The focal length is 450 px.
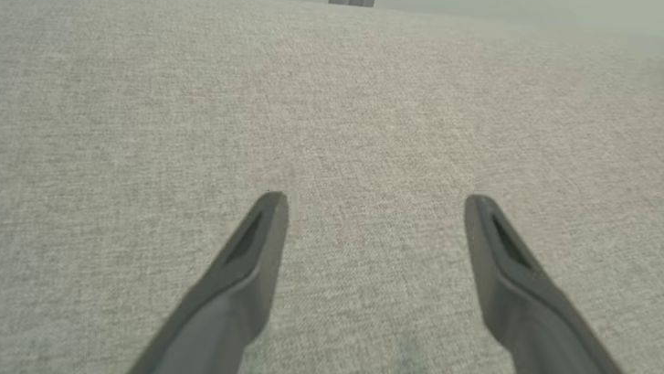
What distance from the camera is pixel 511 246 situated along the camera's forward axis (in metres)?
0.088

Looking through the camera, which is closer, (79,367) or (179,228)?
(79,367)

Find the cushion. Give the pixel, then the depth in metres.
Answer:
(46, 144), 0.166 metres

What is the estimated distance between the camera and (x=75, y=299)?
0.127m

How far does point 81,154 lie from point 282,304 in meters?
0.095

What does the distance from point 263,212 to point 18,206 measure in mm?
99

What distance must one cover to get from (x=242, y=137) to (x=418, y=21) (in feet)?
0.694

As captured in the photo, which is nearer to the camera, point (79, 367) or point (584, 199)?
point (79, 367)

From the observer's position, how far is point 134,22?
250 mm

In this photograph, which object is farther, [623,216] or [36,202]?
[623,216]

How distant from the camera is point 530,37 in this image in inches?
13.94

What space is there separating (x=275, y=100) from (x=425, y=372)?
0.137 metres

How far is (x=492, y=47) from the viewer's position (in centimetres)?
31.7

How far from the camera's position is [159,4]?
0.279 m

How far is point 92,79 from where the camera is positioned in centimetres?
20.1

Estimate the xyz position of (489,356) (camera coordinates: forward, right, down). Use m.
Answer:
(0.135, 0.049, 0.053)

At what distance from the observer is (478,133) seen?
8.66 inches

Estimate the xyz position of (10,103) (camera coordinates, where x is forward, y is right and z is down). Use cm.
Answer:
(17.9, -12.7, -3.3)
